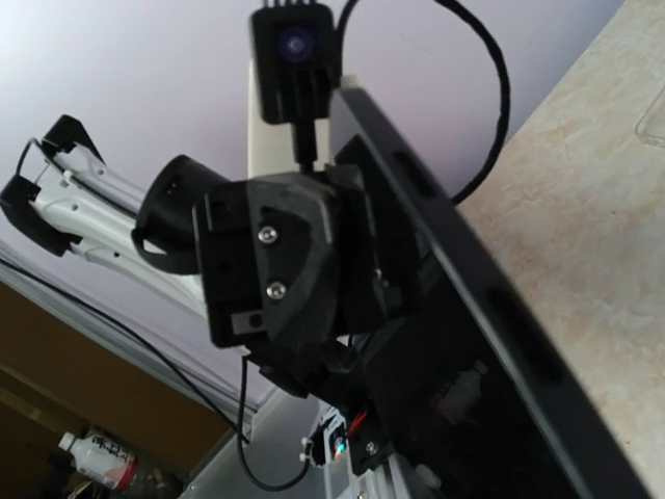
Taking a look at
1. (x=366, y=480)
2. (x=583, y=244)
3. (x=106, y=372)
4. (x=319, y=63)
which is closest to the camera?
(x=319, y=63)

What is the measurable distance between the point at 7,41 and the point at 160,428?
4.250 ft

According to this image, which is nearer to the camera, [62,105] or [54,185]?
[54,185]

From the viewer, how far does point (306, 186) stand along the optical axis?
0.156 m

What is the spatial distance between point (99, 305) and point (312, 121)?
62.1 centimetres

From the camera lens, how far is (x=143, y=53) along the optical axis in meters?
0.611

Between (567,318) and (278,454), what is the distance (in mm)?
425

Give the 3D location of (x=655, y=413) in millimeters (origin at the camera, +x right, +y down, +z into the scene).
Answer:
(193, 96, 275)

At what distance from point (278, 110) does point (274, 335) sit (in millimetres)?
92

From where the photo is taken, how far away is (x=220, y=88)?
0.636m

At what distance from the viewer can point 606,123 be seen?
1.580ft

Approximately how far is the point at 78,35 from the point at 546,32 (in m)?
0.598

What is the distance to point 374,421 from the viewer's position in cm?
50.3

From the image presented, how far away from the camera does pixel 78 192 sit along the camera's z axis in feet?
1.227

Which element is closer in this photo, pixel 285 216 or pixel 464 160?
pixel 285 216

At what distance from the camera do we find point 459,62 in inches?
25.54

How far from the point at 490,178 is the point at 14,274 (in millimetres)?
668

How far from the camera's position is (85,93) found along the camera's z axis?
0.624 meters

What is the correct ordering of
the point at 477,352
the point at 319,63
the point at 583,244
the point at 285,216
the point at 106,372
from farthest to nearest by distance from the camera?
the point at 106,372
the point at 583,244
the point at 319,63
the point at 285,216
the point at 477,352

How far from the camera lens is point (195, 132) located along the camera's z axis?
2.152 ft

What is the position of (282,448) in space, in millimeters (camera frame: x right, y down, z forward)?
(-59, 259, 665)

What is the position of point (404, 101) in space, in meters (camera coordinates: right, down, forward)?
(0.100, -0.191, 0.664)
